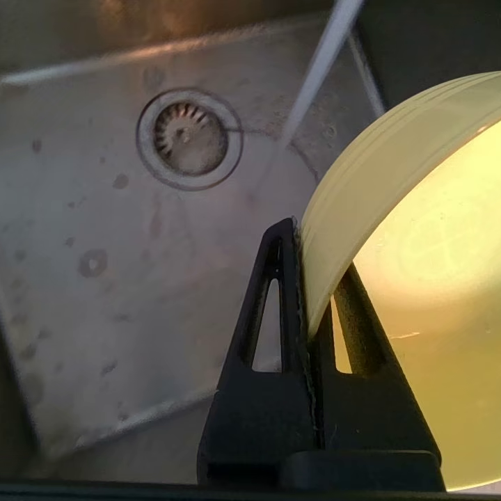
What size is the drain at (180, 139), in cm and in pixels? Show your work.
Real span ≈ 11.9 cm
Endpoints: (137, 139), (241, 139)
Span in the image = 241 - 137 = 104 px
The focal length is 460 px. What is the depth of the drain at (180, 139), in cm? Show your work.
Depth = focal length × real span / span in the image = 460 × 11.9 / 104 = 52.6 cm
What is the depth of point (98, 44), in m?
0.488
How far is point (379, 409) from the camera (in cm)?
7.7
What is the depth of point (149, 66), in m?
0.529
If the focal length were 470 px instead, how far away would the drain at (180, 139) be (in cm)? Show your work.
Depth = focal length × real span / span in the image = 470 × 11.9 / 104 = 53.8 cm
